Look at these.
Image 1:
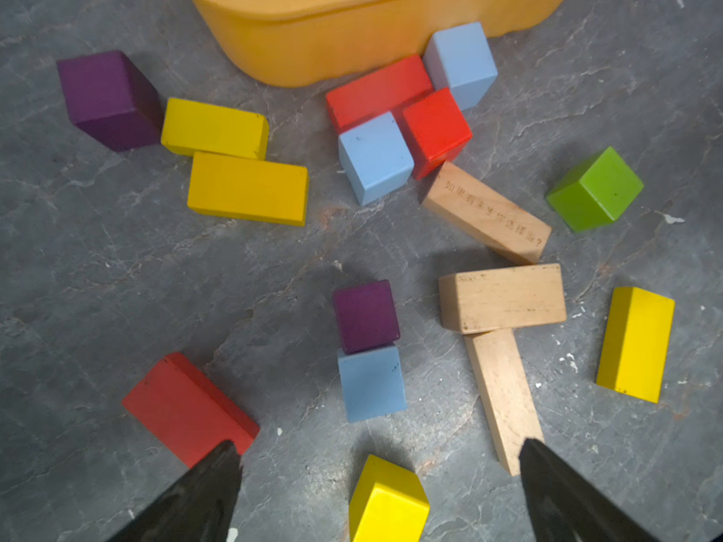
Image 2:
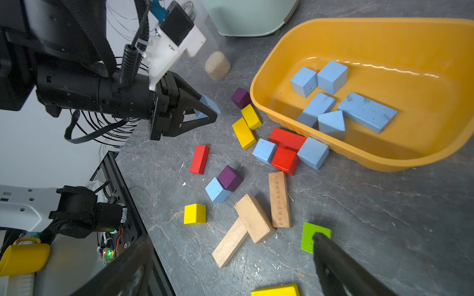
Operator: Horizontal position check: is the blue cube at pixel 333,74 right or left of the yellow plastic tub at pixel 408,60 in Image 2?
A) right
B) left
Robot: B
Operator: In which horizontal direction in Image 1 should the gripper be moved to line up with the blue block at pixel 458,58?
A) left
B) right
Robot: B
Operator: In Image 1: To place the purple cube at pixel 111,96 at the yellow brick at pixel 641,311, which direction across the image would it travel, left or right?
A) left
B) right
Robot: B
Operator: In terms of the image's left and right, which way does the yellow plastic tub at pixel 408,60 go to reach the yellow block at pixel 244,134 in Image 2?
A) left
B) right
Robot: A
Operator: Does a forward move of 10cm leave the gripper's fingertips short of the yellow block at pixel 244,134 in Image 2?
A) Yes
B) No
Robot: A
